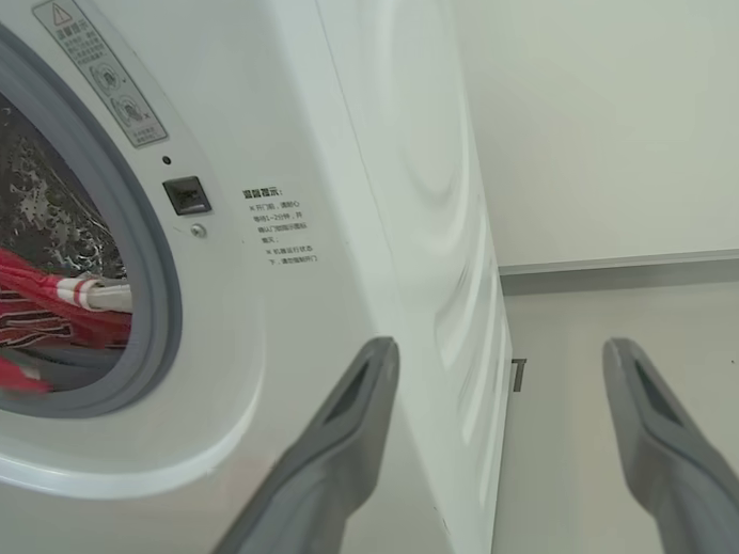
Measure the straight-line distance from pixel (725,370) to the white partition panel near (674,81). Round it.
about 17 in
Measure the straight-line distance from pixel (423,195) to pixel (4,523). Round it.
about 20 in
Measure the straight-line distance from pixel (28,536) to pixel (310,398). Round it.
about 15 in
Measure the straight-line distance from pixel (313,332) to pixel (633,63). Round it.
about 25 in
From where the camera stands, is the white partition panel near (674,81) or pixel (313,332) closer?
pixel (313,332)
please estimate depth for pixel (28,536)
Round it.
about 22 in
